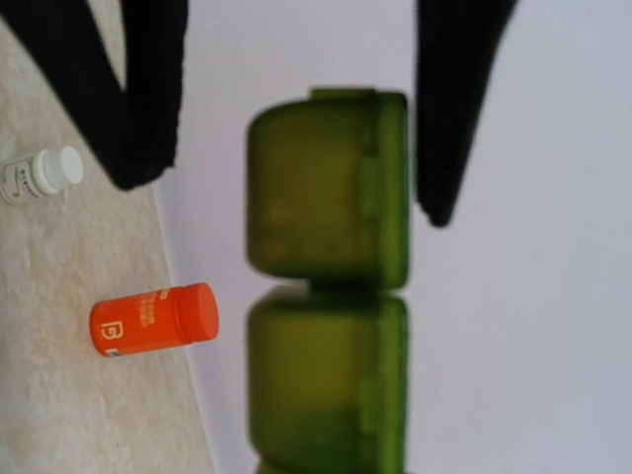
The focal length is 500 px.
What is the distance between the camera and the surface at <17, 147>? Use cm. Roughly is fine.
Around 37 cm.
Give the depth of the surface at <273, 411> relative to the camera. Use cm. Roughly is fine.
The camera is 7 cm from the surface at <273, 411>.
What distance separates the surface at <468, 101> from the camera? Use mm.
Roughly 63 mm from the viewpoint.
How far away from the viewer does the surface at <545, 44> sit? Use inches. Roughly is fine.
25 in, roughly.
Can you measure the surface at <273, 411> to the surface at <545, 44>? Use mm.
Straight line: 704 mm.
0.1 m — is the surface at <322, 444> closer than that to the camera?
yes
